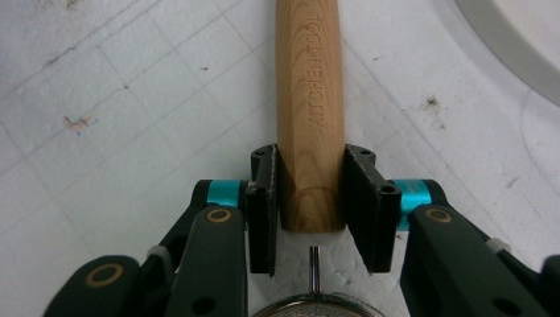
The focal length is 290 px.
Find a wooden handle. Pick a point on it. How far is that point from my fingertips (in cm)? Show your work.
Where the fingertips would meet: at (302, 174), depth ≈ 11.2 cm
Wooden handle: at (309, 105), depth ≈ 9.6 cm
Forward = object depth - fingertip depth = 9.6 - 11.2 = -1.6 cm
Right of the fingertips ≈ 0.1 cm
Down from the fingertips ≈ -2.4 cm
Total distance = √(forward² + right² + down²) = √((-1.6)² + 0.1² + (-2.4)²) = 2.9 cm
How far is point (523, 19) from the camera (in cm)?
10.0
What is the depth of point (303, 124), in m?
0.092
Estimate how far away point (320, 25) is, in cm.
9.9
